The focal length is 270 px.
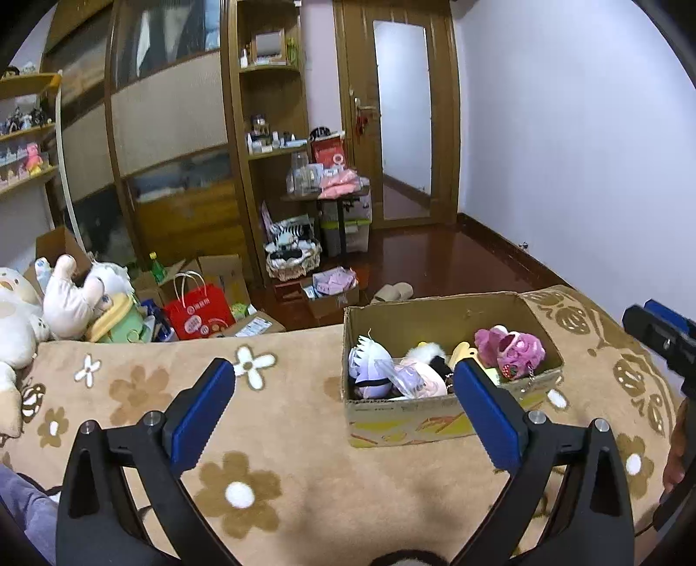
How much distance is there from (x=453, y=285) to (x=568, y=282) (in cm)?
68.2

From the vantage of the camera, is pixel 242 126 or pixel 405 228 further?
pixel 405 228

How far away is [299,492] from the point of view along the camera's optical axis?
22.5 cm

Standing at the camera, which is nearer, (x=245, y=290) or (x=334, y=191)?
(x=334, y=191)

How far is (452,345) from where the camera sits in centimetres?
36.4

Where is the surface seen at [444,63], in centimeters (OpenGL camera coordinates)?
(74.2, 162.7, -137.5)

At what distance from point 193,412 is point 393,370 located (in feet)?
0.721

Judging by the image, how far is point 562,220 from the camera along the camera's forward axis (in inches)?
41.23

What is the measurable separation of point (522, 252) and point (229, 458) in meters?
1.749

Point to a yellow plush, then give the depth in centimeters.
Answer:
(462, 351), 33.0 centimeters

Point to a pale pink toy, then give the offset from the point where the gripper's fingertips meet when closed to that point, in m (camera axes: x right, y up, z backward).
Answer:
[420, 377], offset (0.084, -0.068, -0.146)

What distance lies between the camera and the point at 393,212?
6.656 feet

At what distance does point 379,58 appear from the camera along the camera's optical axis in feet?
4.506

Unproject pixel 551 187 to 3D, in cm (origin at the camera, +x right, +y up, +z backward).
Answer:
(112.9, 52.5, -106.9)

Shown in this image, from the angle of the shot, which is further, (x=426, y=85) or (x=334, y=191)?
(x=426, y=85)

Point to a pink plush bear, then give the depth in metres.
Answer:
(511, 348), 0.238 metres

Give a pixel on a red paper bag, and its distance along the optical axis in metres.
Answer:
[198, 311], 0.848 metres

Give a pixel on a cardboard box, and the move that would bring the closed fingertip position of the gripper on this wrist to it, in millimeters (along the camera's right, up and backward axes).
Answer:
[440,414], offset (93, -92, -97)

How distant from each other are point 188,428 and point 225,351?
1.302ft

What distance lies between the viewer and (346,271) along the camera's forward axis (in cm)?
122.2

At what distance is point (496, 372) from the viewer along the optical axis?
0.259 metres

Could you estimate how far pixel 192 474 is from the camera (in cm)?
23.0

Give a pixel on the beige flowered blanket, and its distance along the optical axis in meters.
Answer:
(283, 414), 0.317 meters
